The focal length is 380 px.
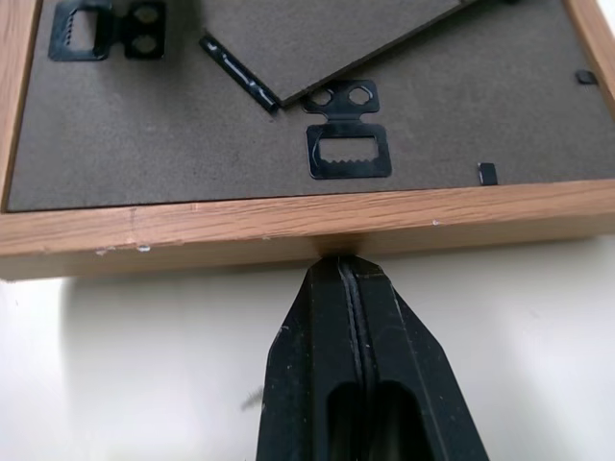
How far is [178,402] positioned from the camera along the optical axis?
96 millimetres

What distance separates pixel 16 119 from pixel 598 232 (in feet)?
0.509

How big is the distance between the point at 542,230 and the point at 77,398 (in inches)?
5.05

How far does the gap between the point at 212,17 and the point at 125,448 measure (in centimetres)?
11.5

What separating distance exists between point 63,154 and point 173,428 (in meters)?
0.071

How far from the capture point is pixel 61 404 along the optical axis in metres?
0.094

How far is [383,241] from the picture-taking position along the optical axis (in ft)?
0.297

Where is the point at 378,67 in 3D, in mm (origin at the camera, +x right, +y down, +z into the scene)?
(22, -45, 105)

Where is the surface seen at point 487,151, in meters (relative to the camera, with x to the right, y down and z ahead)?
(0.049, -0.021, 0.098)

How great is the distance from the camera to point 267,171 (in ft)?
0.291

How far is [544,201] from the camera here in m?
0.092

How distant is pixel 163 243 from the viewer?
0.257 feet

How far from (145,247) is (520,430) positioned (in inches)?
4.10

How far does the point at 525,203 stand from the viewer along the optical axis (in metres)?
0.091

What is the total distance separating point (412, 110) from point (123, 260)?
0.081 meters

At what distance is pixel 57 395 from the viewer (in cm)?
9.6

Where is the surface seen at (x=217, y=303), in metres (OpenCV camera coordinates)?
(-0.023, 0.020, 0.105)

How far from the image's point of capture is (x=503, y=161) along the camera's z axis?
97 millimetres
